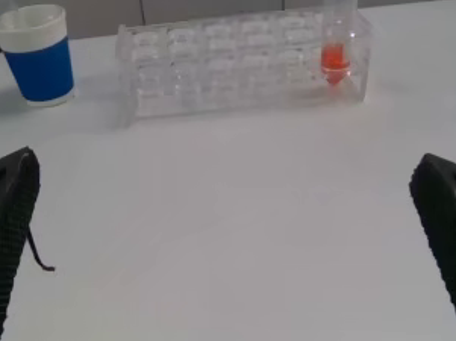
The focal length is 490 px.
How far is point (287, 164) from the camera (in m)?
0.415
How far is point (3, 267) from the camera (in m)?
0.098
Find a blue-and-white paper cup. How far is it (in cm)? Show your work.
Pixel: (41, 50)
Edges: (25, 6), (38, 105)
Size in the image = √((38 − 25)² + (105 − 6)²) = 100 px
Physical size ≈ 10.9 cm
Depth = focal length × physical size ÷ size in the image = 490 × 10.9 ÷ 100 = 53.4 cm
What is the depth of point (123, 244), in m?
0.362
